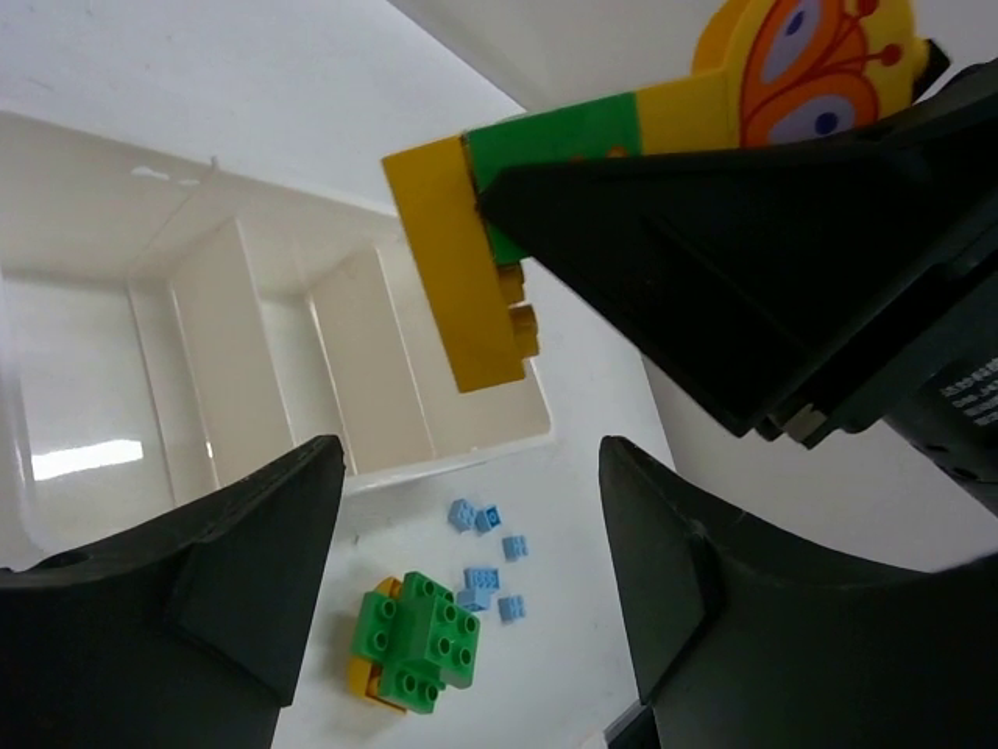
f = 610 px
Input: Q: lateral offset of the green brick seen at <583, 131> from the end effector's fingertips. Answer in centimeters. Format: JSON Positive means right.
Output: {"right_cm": 2.4}
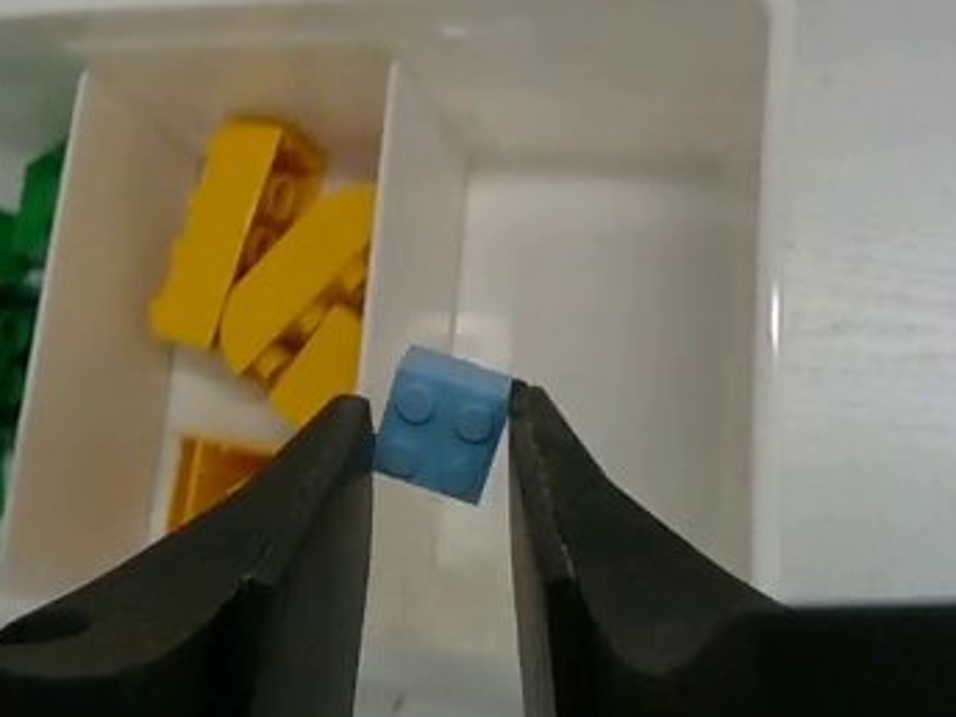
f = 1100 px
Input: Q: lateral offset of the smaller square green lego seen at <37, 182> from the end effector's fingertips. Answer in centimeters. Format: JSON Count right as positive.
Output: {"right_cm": -13.1}
